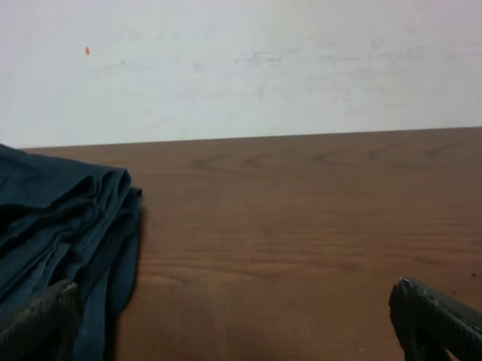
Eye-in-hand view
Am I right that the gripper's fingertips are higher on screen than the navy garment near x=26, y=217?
No

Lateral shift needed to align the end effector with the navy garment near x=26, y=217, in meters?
0.167 m left

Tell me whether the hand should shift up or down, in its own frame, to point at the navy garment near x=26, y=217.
Down

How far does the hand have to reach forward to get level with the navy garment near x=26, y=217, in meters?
Approximately 0.147 m

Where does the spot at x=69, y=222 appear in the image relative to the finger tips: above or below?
Above

